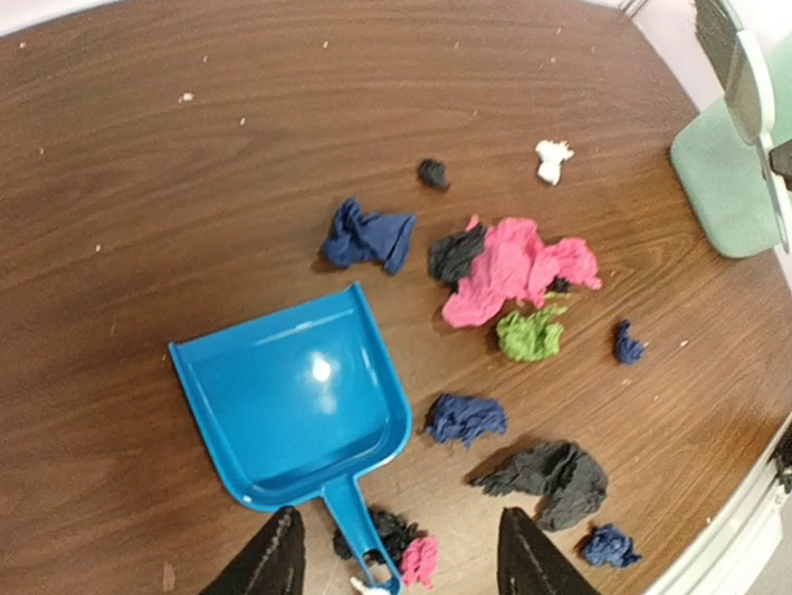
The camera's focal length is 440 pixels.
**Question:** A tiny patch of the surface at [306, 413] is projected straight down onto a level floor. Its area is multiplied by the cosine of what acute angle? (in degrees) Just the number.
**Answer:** 0

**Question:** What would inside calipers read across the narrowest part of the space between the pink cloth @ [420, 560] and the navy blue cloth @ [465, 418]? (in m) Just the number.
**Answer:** 0.061

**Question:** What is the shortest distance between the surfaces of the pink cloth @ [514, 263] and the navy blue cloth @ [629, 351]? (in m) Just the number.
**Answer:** 0.042

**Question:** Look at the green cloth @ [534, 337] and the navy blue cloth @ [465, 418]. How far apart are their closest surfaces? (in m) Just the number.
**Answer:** 0.032

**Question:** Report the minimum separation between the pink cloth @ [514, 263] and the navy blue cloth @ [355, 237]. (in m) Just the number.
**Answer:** 0.038

